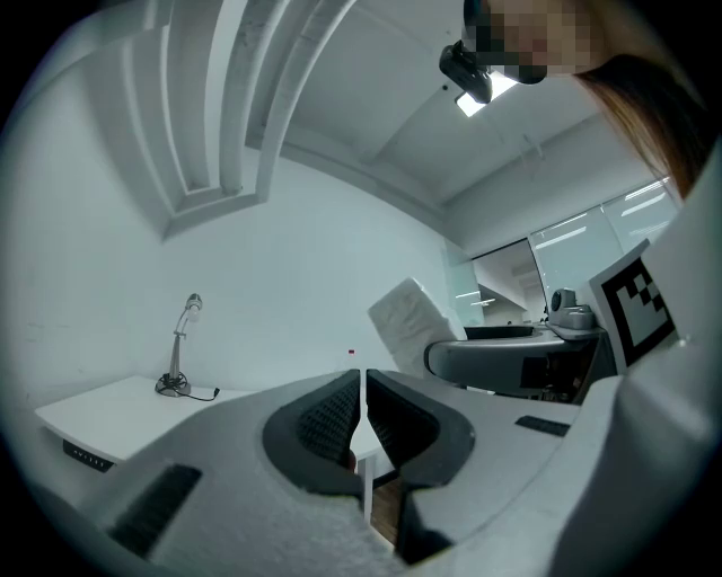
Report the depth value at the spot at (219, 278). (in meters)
0.74 metres
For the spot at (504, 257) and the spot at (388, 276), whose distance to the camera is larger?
the spot at (504, 257)
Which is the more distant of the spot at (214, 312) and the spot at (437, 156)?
the spot at (437, 156)
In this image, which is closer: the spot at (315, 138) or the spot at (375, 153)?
the spot at (315, 138)
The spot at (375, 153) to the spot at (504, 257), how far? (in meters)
4.30 metres
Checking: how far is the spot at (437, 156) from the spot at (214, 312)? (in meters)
3.06 metres
